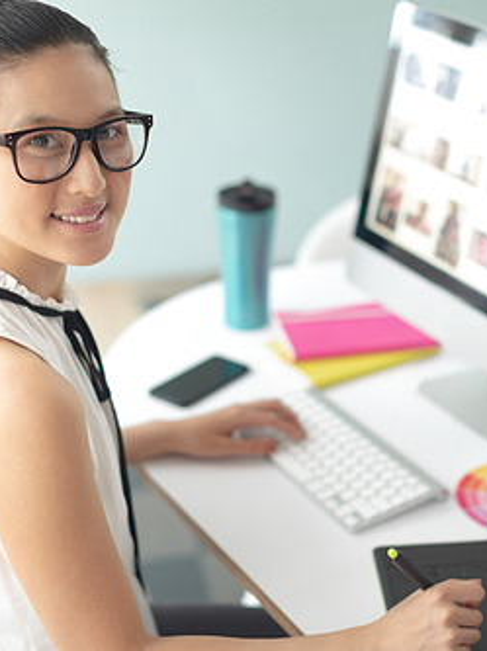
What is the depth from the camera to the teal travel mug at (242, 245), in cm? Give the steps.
Opposite edges: (246, 180), (246, 330)
Physical size parallel to the image plane ≈ 24.5 cm
Apparent size = 330 - 180 = 150 px
Focal length ≈ 910 px
Distance from the camera = focal length * physical size / apparent size = 910 * 24.5 / 150 = 148.6 cm
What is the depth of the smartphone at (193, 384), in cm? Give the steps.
Opposite edges: (150, 393), (249, 369)
Physical size parallel to the image plane ≈ 15.4 cm
Apparent size = sqrt((249 - 150)^2 + (393 - 369)^2) = 102 px
Distance from the camera = focal length * physical size / apparent size = 910 * 15.4 / 102 = 137.4 cm
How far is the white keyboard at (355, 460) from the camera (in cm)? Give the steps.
Opposite edges: (284, 396), (425, 504)
Physical size parallel to the image plane ≈ 22.7 cm
Apparent size = sqrt((425 - 284)^2 + (504 - 396)^2) = 178 px
Distance from the camera = focal length * physical size / apparent size = 910 * 22.7 / 178 = 116.1 cm
